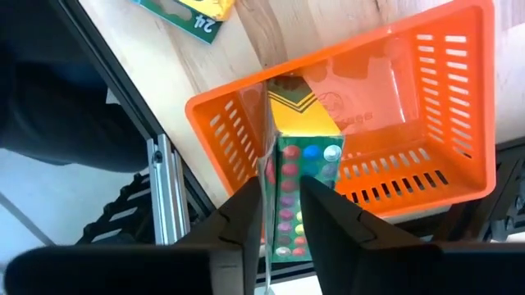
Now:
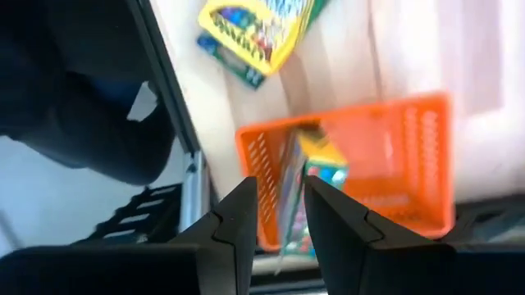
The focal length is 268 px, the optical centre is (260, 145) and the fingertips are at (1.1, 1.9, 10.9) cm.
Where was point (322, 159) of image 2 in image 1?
[303, 134]
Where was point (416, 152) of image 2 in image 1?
[439, 89]
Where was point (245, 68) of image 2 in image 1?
[190, 16]
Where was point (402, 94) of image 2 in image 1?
[412, 12]
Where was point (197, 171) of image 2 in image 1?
[164, 159]
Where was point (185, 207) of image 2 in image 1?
[157, 203]
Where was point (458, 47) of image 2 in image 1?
out of view
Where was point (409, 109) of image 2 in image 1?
[426, 30]
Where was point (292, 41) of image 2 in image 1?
out of view
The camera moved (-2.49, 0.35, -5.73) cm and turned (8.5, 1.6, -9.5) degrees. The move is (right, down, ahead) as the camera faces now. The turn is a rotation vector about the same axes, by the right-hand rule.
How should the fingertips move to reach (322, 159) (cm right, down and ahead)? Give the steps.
Match in image 1: (303, 134)
Lens distortion: small
Corrected for the turn = (303, 134) rotated by (-8.5, -1.6, 9.5) degrees = (294, 180)
Shift in x = 294 − 322 = -28 px
Pixels from centre = 294 − 260 = 34 px
Depth = (focal length × move right − pixels from centre × move ahead) ÷ shift = (268 × (-2.49) − 34 × (-5.73)) ÷ (-28) = (-667.32 − (-194.82)) ÷ (-28) = -472.5 ÷ (-28) = 16.9 cm
Right of the camera = (x − centre x) × depth ÷ focal length = (322 − 260) × 16.9 ÷ 268 = 3.9 cm
Down from the camera = (y − centre y) × depth ÷ focal length = (159 − 145) × 16.9 ÷ 268 = 0.9 cm
From the fingertips = (right, down, depth) − fingertips = (3.9, 0.9, 16.9) − (1.1, 1.9, 10.9) = (2.8, -1.0, 6.0) cm
Between the fingers? no
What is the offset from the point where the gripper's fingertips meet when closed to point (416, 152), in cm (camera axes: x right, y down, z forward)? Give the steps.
Match in image 1: (439, 89)
Lens distortion: small
Corrected for the turn = (439, 89) rotated by (-8.5, -1.6, 9.5) degrees = (430, 159)
Shift in x = 430 − 416 = 14 px
Pixels from centre = 430 − 260 = 170 px
Depth = (focal length × move right − pixels from centre × move ahead) ÷ shift = (268 × (-2.49) − 170 × (-5.73)) ÷ 14 = (-667.32 − (-974.1)) ÷ 14 = 306.78 ÷ 14 = 21.9 cm
Right of the camera = (x − centre x) × depth ÷ focal length = (416 − 260) × 21.9 ÷ 268 = 12.7 cm
Down from the camera = (y − centre y) × depth ÷ focal length = (152 − 145) × 21.9 ÷ 268 = 0.6 cm
From the fingertips = (right, down, depth) − fingertips = (12.7, 0.6, 21.9) − (1.1, 1.9, 10.9) = (11.6, -1.3, 11.0) cm
Between the fingers? no
